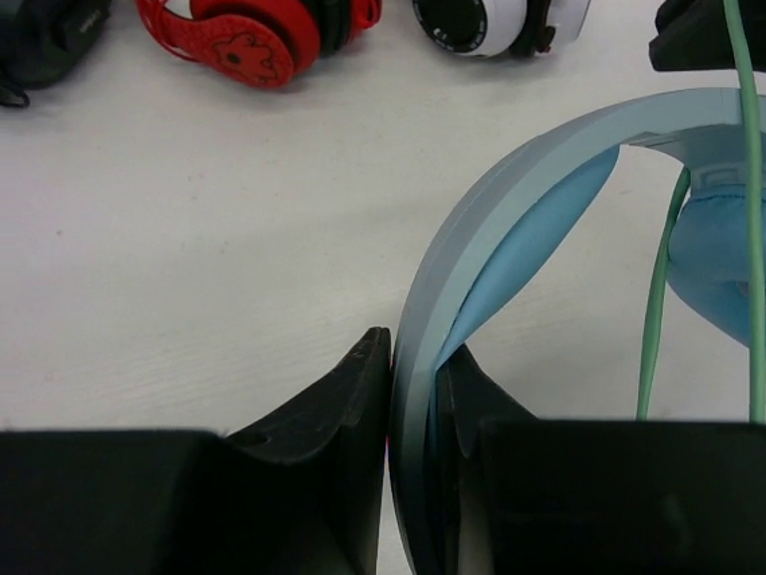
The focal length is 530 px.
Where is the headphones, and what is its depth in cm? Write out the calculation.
Location: (270, 14)
Endpoints: (143, 20), (378, 20)
Apparent span = 378 - 143 = 235 px
True span ≈ 15.7 cm
Distance from the camera = focal length * true span / apparent span = 530 * 15.7 / 235 = 35.4 cm
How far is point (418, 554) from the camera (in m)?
0.118
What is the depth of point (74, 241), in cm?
33.5
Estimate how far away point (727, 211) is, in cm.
15.4
